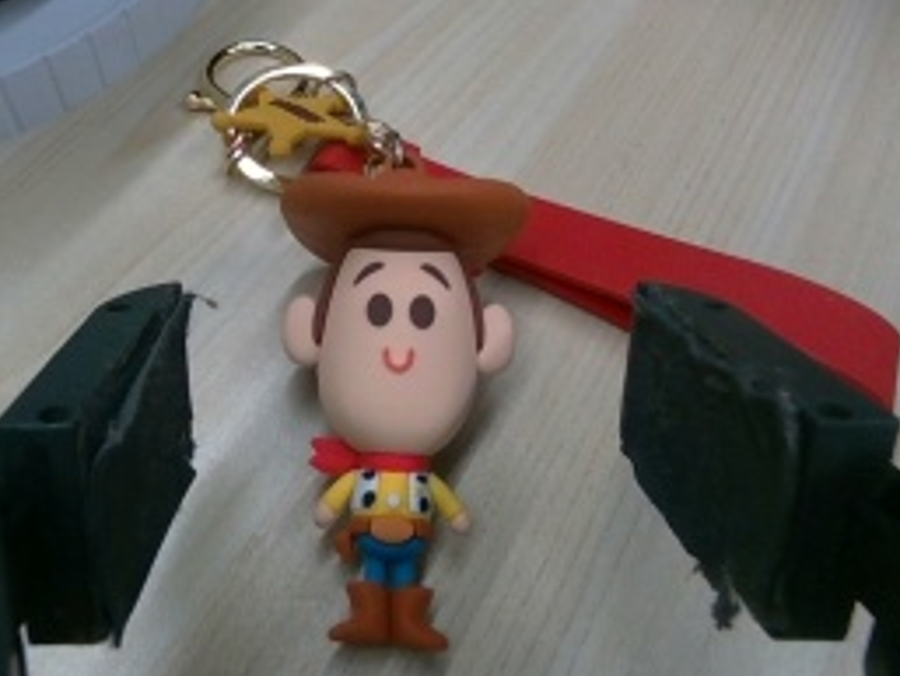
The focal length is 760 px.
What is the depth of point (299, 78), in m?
0.161
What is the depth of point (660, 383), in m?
0.087
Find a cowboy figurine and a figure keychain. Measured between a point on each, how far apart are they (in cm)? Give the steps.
Cowboy figurine: pixel (397, 341), depth ≈ 10.8 cm
Figure keychain: pixel (407, 222), depth ≈ 11.3 cm
Difference in the image plane ≈ 1.7 cm
Depth difference = 11.3 - 10.8 = 0.5 cm
Straight-line distance = √(difference in the image plane² + depth difference²) = √(1.7² + 0.5²) = 1.8 cm
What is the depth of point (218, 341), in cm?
13.3
